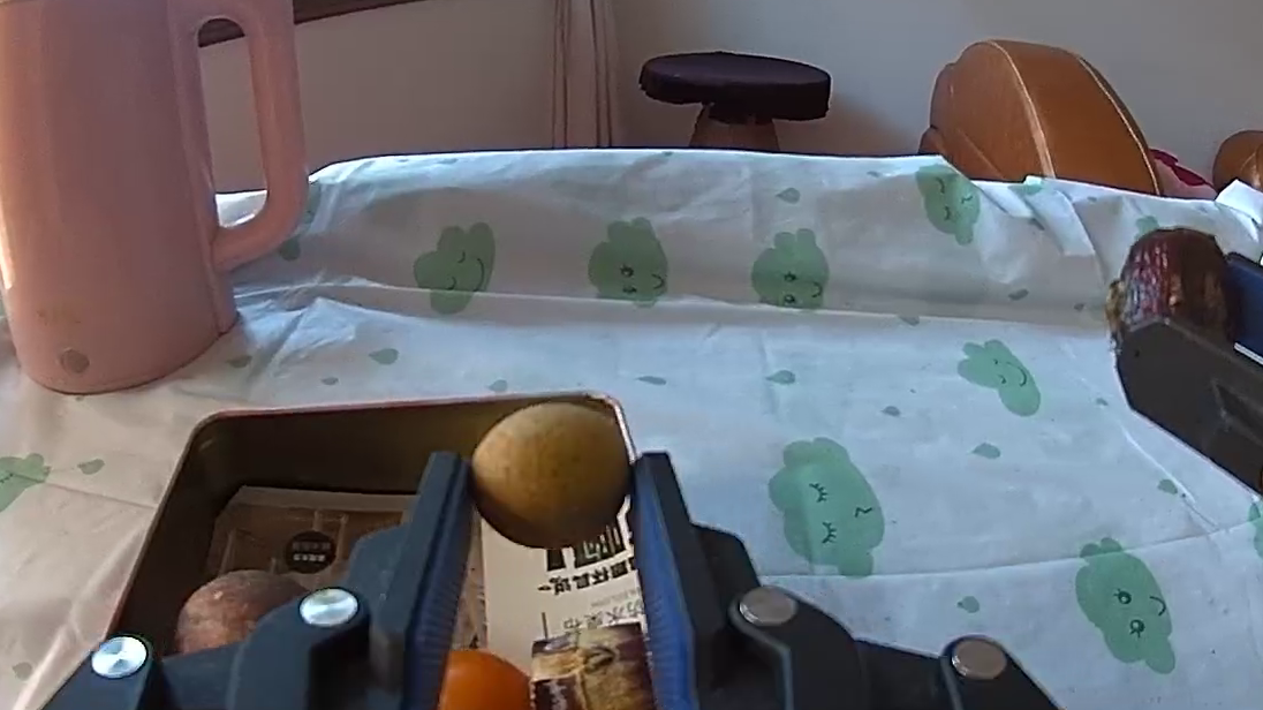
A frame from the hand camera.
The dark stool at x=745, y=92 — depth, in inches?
Approx. 75 inches
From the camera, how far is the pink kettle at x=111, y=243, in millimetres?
Approx. 294 millimetres
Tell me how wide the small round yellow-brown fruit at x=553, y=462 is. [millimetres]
Approx. 26 millimetres
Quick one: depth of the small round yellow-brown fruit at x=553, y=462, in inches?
Approx. 4 inches
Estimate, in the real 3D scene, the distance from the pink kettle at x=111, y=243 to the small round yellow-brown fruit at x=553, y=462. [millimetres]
Approx. 286 millimetres
